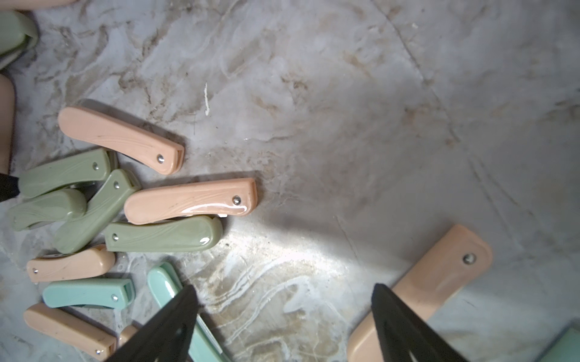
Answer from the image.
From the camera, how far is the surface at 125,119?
14.7 cm.
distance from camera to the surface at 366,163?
11.2 cm.
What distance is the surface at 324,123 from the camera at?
11.4 cm.
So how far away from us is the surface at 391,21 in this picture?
10.0 cm.
